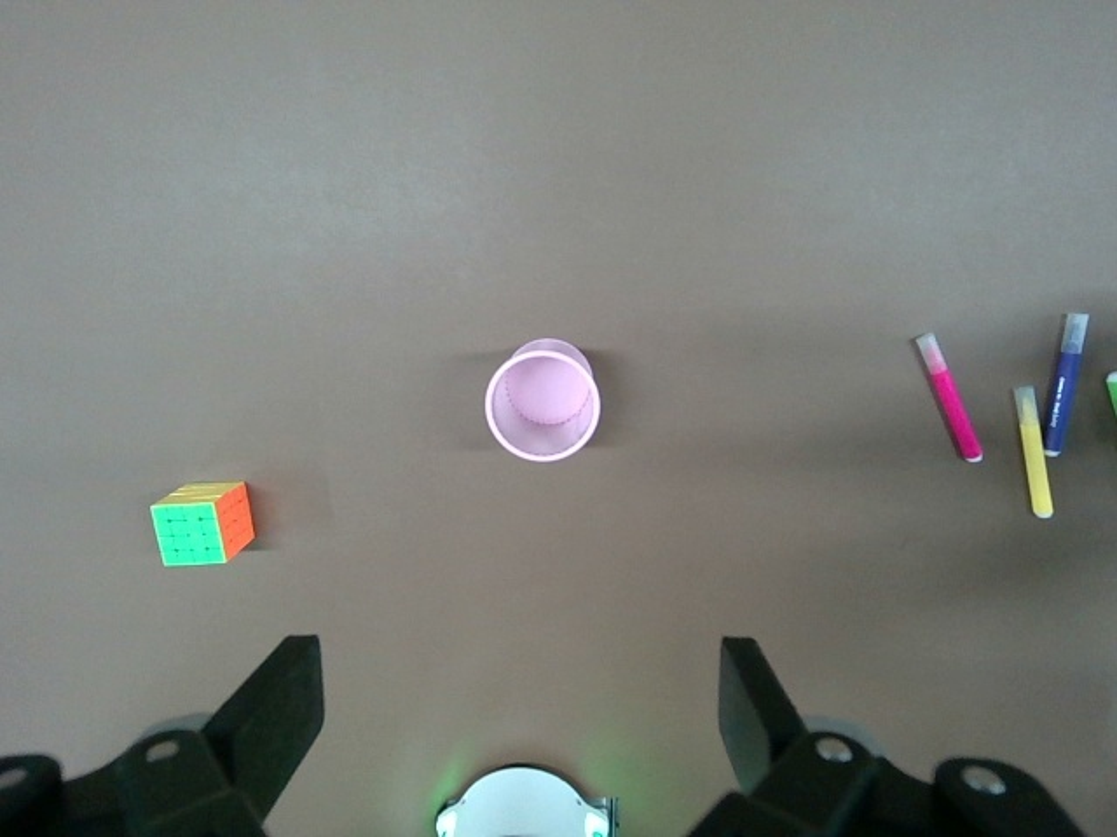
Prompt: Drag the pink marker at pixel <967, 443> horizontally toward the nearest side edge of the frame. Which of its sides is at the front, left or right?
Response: Right

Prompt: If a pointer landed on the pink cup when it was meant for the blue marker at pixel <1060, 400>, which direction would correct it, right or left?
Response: Right

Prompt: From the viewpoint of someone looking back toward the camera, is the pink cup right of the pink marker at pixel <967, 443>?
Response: Yes

